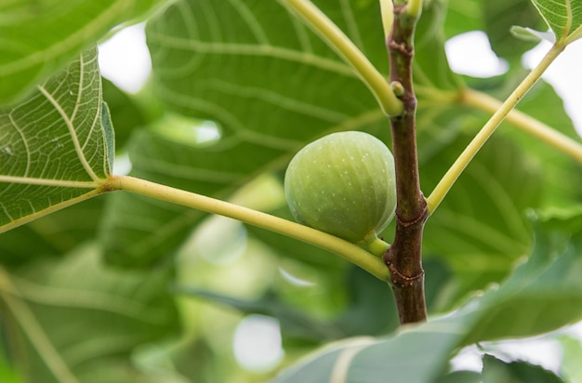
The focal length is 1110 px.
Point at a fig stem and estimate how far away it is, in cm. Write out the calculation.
Location: (252, 220)
Edges: (107, 178), (383, 262)
Span in the image = sqrt((383 - 107)^2 + (262 - 178)^2) = 288 px
Actual span ≈ 9.7 cm
Depth = focal length * actual span / span in the image = 1110 * 9.7 / 288 = 37.4 cm
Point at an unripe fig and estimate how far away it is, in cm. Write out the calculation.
Location: (343, 187)
Edges: (302, 149), (386, 225)
Span in the image = sqrt((386 - 302)^2 + (225 - 149)^2) = 113 px
Actual span ≈ 3.8 cm
Depth = focal length * actual span / span in the image = 1110 * 3.8 / 113 = 37.3 cm
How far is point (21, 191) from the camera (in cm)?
39.4
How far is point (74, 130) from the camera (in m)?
0.393
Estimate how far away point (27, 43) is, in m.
0.316
